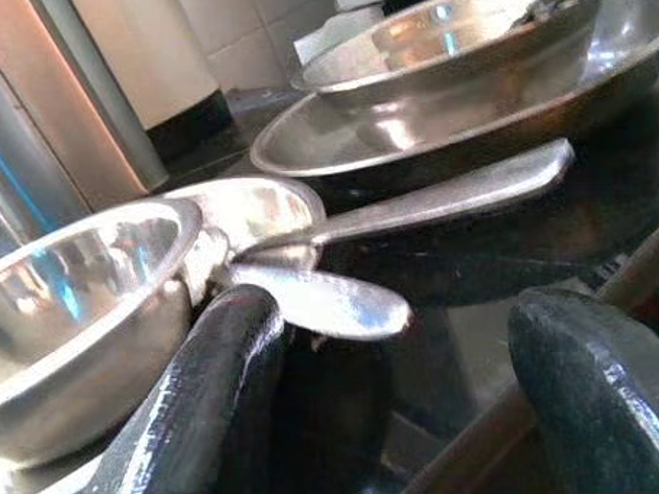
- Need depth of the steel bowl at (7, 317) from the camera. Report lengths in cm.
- Roughly 22.2 cm
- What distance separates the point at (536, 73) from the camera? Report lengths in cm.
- Roughly 22.6 cm
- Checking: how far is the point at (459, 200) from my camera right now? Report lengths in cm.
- Roughly 17.5 cm
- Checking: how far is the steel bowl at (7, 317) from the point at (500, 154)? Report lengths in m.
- Roughly 0.198 m
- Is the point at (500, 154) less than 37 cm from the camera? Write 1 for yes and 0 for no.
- 1
